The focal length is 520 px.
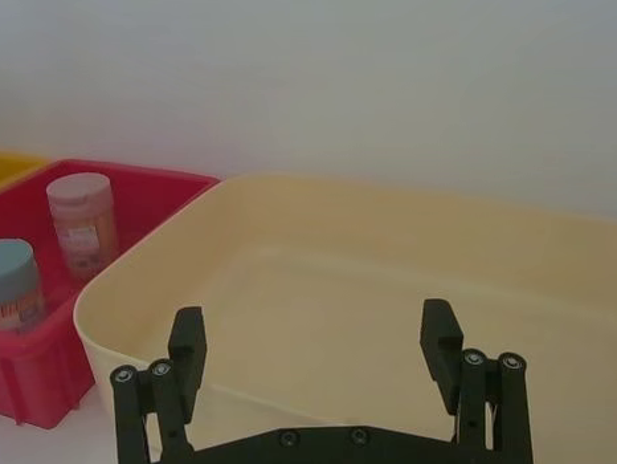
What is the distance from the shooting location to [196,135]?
1.558 feet

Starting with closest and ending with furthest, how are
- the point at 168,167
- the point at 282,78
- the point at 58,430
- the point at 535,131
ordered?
the point at 58,430 < the point at 535,131 < the point at 282,78 < the point at 168,167

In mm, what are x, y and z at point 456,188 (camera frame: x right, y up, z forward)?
(122, 36, 434)

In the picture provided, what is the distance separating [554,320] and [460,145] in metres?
0.151

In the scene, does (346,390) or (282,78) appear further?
(282,78)

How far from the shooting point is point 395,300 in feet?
1.367

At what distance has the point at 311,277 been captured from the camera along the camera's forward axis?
443 millimetres

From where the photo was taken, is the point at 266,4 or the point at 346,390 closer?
the point at 346,390

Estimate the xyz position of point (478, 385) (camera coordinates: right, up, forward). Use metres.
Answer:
(0.047, -0.042, 0.146)

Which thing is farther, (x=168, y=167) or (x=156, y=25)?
(x=168, y=167)

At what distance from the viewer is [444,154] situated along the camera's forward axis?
0.426 m

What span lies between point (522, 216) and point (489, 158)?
53mm

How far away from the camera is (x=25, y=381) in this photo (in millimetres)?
280

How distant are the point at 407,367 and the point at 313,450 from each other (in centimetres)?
26.0

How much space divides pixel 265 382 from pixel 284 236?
6.20 inches

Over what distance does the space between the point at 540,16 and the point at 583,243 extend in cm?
17.4

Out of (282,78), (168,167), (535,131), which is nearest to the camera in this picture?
(535,131)

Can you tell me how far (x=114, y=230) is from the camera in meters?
0.435

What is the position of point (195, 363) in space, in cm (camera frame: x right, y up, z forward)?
(-3.4, -4.0, 15.8)

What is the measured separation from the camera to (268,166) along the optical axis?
47.2cm

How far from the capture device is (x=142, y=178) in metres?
0.474

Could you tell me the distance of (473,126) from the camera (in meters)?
0.410

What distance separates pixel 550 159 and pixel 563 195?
3.2 cm
